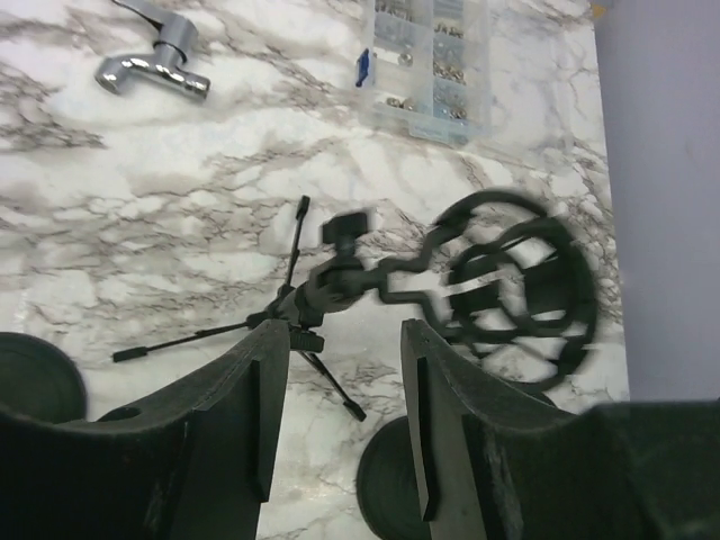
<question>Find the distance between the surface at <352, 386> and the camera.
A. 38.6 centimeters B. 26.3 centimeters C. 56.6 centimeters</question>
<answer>A</answer>
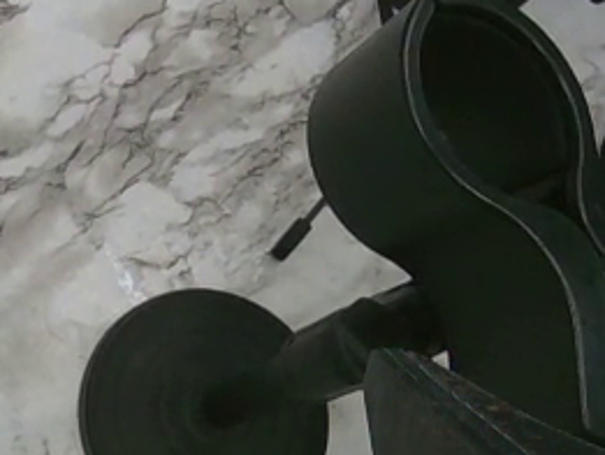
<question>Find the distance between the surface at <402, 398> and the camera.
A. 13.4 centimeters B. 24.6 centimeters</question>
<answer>A</answer>
